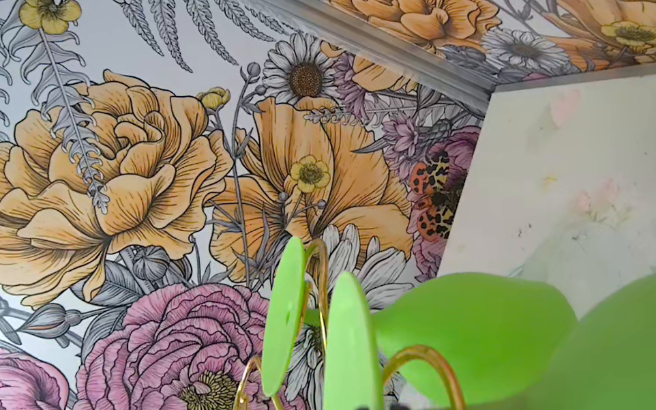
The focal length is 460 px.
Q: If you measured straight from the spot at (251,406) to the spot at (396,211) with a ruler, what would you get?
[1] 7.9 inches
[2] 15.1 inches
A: 2
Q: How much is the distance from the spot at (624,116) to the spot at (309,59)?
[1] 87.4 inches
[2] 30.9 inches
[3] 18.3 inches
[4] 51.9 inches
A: 3
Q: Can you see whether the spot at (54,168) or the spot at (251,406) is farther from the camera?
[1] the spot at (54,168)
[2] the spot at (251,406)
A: 2
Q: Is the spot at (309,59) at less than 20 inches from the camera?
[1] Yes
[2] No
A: 2
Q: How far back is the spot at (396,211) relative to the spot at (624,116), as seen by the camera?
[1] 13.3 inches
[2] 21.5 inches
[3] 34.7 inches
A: 1
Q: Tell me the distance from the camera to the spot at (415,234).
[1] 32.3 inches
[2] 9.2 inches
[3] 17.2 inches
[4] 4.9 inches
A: 1
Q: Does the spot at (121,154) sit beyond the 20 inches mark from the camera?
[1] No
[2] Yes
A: 2
